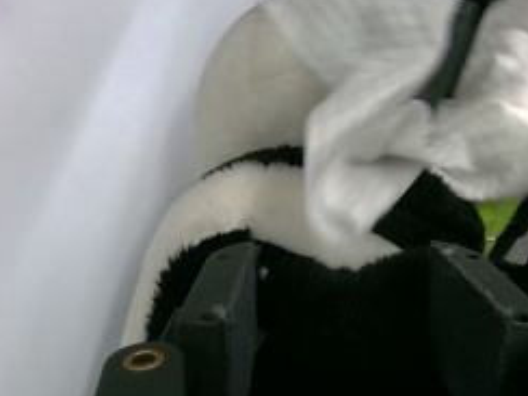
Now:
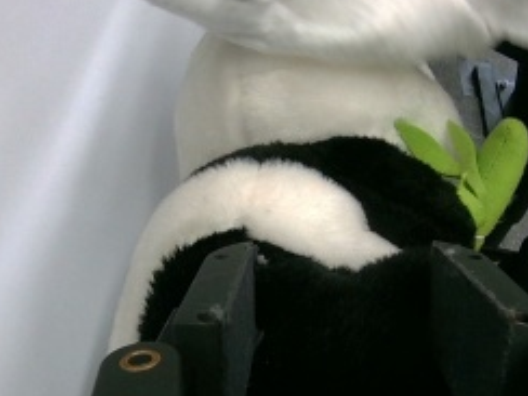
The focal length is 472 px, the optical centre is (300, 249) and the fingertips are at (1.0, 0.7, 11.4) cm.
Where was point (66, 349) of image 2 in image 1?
[73, 347]
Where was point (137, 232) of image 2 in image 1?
[149, 234]
